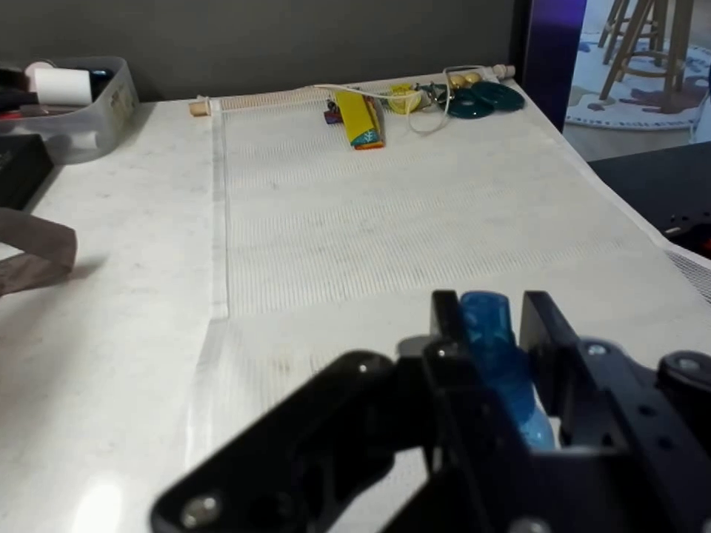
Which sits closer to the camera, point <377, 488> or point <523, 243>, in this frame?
Point <377, 488>
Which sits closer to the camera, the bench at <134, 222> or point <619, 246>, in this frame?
Point <619, 246>
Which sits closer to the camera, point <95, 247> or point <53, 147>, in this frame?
Point <95, 247>
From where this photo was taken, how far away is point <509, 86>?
About 57.8 centimetres
